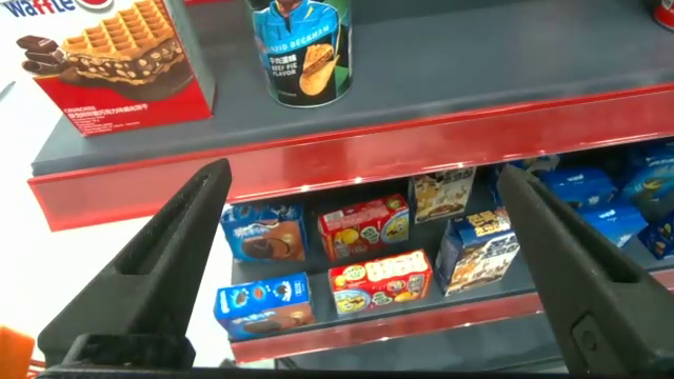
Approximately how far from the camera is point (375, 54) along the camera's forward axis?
287 mm

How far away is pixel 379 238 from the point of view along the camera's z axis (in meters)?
0.621

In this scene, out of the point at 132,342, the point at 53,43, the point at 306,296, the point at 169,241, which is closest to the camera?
the point at 132,342

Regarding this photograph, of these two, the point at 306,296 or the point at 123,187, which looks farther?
the point at 306,296

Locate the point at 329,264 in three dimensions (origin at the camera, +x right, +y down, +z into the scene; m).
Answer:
(-0.014, 0.128, 0.627)

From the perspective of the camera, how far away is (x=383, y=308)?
558mm

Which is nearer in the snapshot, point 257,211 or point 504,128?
point 504,128

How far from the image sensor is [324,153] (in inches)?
9.43

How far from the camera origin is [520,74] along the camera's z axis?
25.3 centimetres

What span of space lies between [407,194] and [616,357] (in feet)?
1.867

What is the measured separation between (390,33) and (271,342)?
483 millimetres

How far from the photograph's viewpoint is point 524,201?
0.359 feet

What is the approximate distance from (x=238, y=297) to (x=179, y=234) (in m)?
0.447

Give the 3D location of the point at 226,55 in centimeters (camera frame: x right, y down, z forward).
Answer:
(-9.8, -12.4, 30.5)

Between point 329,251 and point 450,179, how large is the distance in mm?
244

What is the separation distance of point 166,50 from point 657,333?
249 millimetres

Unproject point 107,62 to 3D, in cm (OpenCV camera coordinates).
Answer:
(-14.0, -8.1, 20.8)

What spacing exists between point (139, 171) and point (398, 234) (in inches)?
18.66

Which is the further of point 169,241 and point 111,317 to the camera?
point 169,241

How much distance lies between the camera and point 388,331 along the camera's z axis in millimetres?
573

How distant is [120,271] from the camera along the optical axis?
79 mm

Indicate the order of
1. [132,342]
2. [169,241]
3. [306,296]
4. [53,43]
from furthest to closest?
[306,296], [53,43], [169,241], [132,342]

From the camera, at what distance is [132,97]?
8.98 inches
